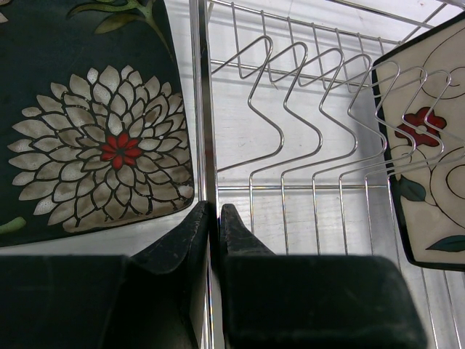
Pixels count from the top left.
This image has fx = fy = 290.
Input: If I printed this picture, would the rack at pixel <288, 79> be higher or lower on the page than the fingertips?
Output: higher
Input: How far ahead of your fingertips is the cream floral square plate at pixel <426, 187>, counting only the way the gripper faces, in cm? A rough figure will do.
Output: about 8 centimetres
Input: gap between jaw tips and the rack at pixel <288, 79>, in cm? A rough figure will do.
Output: about 20 centimetres
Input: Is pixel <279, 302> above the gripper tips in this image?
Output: no
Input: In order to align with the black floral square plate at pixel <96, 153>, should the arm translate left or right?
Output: left
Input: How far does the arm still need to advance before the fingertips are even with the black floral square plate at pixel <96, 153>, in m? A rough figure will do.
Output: about 0.07 metres
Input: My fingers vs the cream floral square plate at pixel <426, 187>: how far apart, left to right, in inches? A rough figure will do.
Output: 7 inches to the right
